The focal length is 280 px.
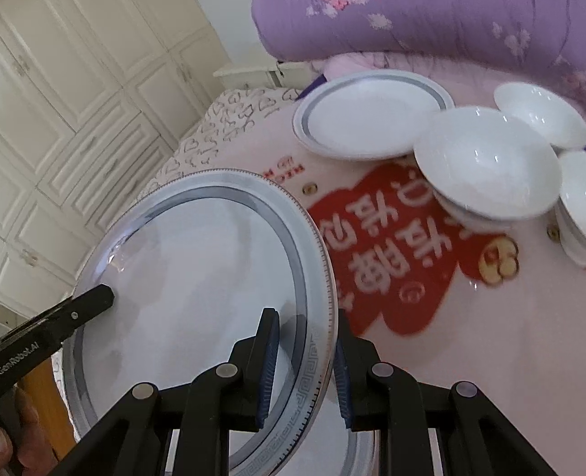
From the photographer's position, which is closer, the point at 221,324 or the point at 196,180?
the point at 221,324

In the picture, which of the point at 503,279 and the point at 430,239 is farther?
the point at 430,239

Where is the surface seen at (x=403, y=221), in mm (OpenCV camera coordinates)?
(99, -15, 237)

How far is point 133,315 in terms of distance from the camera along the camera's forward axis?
0.167 m

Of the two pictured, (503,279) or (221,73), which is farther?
(221,73)

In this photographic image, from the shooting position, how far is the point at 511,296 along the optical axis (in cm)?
16.6

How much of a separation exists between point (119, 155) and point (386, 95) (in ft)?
5.527

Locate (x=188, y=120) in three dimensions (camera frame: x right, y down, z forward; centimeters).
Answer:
(-73.5, -82.4, 173.8)

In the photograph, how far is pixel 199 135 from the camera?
1371 millimetres

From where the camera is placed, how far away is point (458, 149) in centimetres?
20.2

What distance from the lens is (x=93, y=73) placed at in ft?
3.624

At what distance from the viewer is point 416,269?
0.210m

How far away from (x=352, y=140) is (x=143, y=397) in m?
0.321

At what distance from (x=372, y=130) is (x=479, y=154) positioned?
0.145 m

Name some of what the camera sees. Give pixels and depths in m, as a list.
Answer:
- large grey-banded plate (198, 290): 0.160 m
- white bowls (487, 159): 0.197 m

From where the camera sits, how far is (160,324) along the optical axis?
0.521 feet

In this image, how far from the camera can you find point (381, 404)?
0.212ft

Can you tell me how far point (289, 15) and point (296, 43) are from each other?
8.3 centimetres
